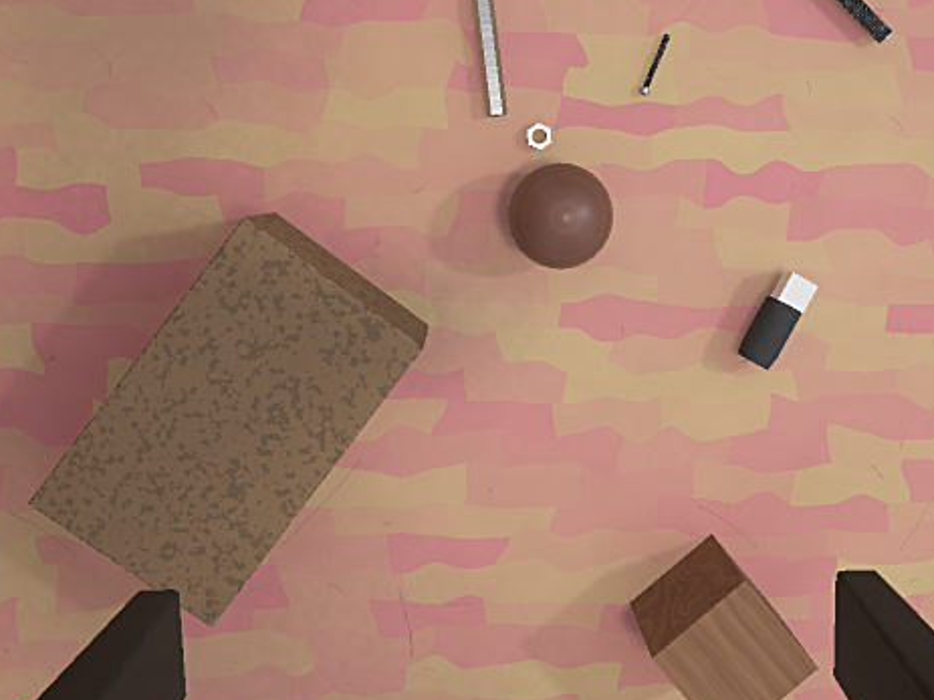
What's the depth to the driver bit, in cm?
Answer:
37.0 centimetres.
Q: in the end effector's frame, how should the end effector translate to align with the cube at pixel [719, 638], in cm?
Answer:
8.2 centimetres to the right; 13.0 centimetres down.
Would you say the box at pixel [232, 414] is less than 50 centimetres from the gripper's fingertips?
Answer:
Yep.
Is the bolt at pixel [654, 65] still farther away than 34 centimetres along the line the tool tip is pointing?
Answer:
Nope.
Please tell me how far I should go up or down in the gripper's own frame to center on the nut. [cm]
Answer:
6.9 centimetres up.
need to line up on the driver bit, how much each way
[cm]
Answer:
1.0 centimetres to the left; 11.3 centimetres up.
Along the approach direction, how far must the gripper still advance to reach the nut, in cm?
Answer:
26.7 centimetres.
